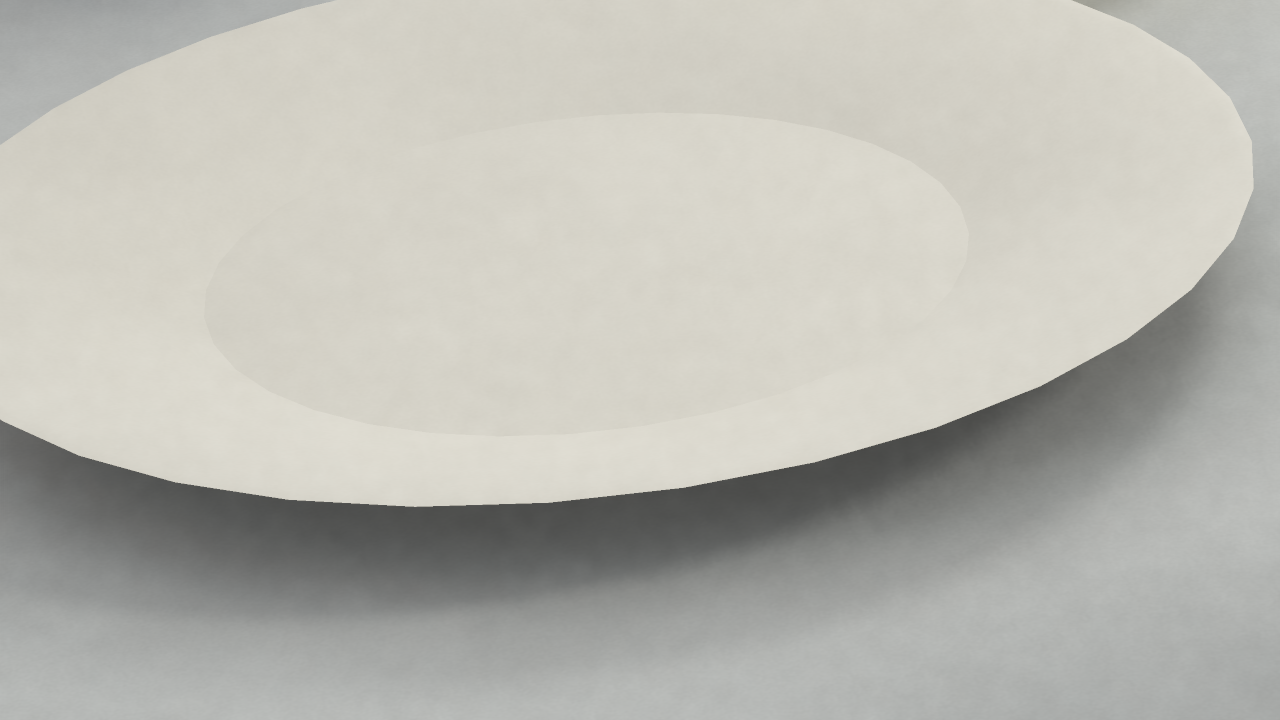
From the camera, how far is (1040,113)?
32.81 inches

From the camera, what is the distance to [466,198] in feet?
2.758

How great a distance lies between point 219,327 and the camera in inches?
31.36

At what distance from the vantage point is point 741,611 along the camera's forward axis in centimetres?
68.9

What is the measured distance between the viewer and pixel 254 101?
87.4 centimetres

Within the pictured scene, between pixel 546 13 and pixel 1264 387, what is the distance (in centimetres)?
21.6

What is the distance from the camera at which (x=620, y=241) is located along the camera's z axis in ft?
2.674

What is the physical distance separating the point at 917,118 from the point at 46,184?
171 mm

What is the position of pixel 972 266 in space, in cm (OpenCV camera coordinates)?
(6.1, -1.7, 78.9)

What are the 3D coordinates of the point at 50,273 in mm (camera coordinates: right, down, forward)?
(-111, -16, 805)

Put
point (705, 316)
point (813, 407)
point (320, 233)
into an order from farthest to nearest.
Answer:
point (320, 233)
point (705, 316)
point (813, 407)

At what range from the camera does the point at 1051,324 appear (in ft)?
2.434

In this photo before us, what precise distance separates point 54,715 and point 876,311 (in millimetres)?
179

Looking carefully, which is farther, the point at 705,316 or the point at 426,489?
the point at 705,316

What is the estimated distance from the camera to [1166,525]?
702mm

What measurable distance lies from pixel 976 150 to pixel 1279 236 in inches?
2.55

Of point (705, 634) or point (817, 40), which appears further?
point (817, 40)
